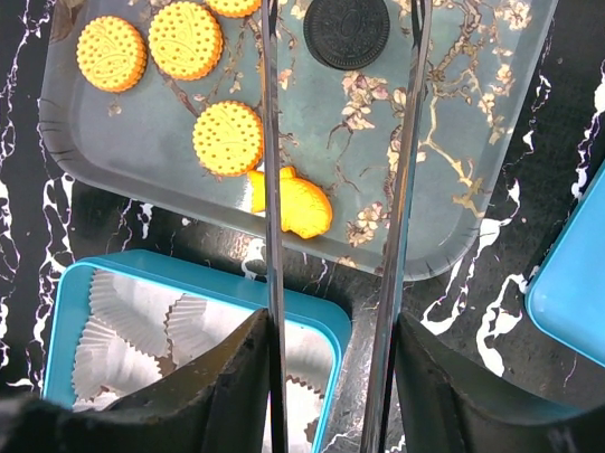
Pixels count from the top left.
[request] Would the black round cookie at (x=346, y=19) have a bigger row number than the fish-shaped cookie at (x=305, y=206) in an image array where row 0 is the top?
[reply] no
[request] Suppose the photo is turned upside down. Does the black round cookie at (x=346, y=19) end up nearer the bottom than the fish-shaped cookie at (x=305, y=206)?
[reply] yes
